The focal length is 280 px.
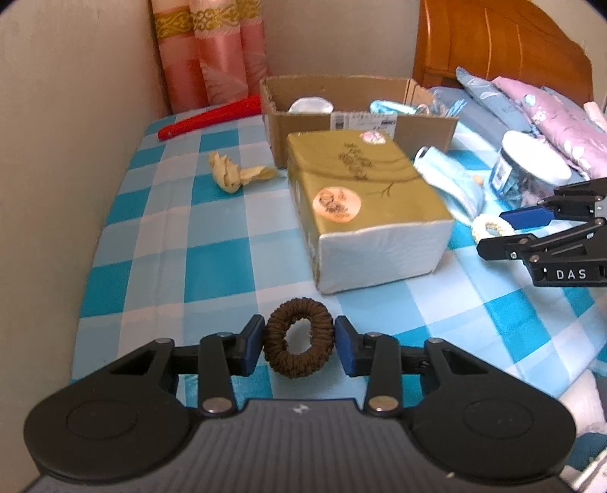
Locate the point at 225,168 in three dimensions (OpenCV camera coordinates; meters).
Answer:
(-0.074, -0.086, 0.266)

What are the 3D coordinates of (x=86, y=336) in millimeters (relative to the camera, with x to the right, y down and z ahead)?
(-177, 67, 177)

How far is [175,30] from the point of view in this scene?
16.11 inches

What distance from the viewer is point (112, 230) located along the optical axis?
25.4 centimetres

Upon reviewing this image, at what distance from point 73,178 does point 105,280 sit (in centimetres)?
10.9

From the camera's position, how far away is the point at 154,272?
0.22 metres

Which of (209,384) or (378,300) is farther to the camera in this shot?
(378,300)

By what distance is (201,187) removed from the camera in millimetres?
290

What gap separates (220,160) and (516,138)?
0.34 metres

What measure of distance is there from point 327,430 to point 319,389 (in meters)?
0.11

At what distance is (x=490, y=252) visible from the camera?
0.614 ft

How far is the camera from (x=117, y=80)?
0.936 ft

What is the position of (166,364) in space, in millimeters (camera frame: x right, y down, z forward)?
(-43, 35, 78)

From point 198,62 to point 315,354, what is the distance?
627mm

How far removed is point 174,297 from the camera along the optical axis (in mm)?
202

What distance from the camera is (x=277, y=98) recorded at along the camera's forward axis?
0.35 meters

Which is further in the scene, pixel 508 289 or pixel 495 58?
pixel 495 58

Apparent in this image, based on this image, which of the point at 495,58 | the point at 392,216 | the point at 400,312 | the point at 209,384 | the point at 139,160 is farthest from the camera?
the point at 495,58

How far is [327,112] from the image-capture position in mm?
286

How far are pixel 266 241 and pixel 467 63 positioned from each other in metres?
1.28

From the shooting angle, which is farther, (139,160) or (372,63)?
(372,63)

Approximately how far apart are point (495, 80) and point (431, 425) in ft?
4.12

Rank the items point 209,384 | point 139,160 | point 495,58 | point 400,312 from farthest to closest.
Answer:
1. point 495,58
2. point 139,160
3. point 400,312
4. point 209,384
